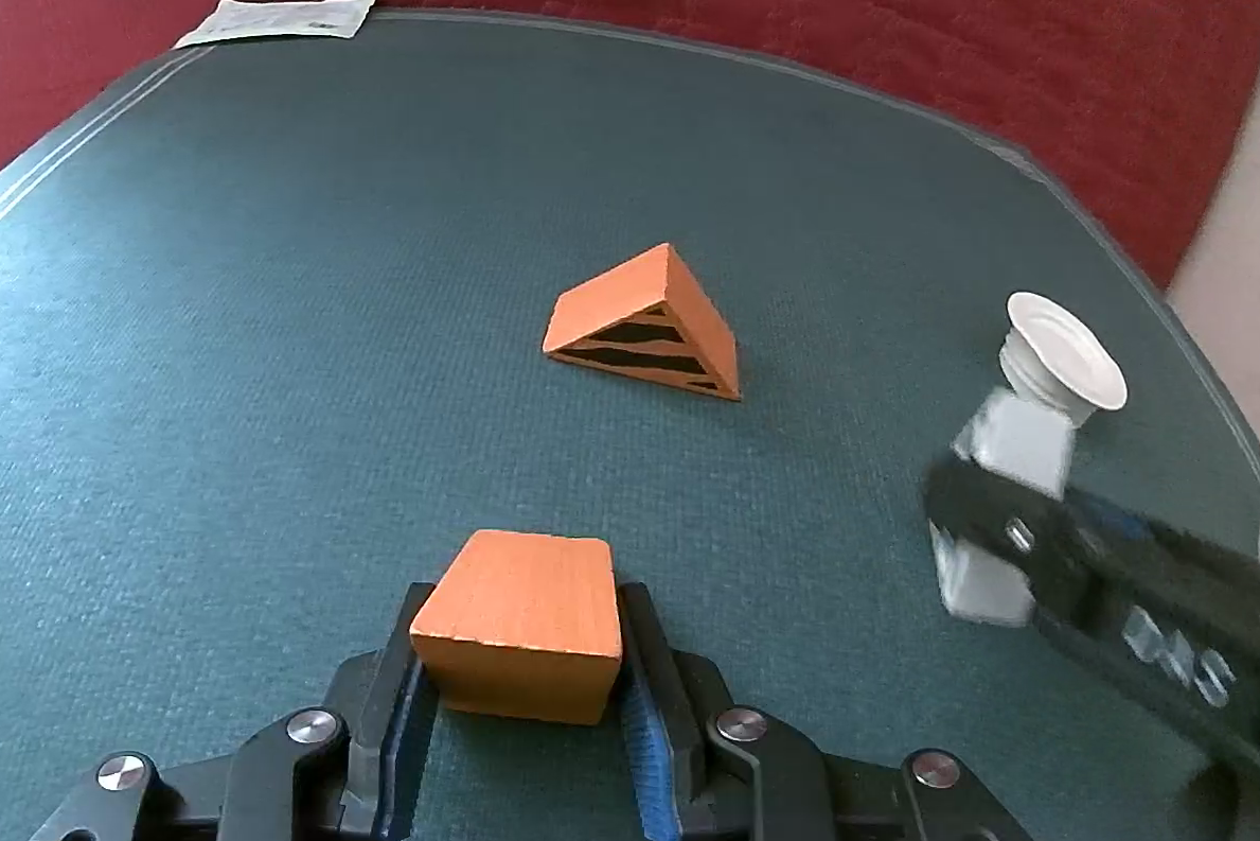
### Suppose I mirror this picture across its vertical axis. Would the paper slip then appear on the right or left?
right

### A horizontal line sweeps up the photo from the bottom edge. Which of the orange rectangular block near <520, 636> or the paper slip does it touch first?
the orange rectangular block

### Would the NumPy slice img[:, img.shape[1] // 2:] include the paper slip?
no

